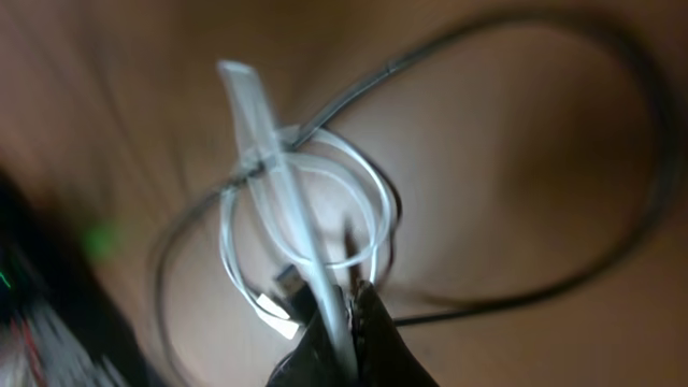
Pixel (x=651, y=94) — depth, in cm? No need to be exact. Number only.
14
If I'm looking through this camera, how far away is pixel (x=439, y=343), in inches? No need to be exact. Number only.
8
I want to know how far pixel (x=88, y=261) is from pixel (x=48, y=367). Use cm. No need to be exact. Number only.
10
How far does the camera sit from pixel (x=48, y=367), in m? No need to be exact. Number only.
0.29
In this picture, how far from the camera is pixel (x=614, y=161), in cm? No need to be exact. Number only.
15
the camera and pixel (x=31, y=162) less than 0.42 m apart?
yes
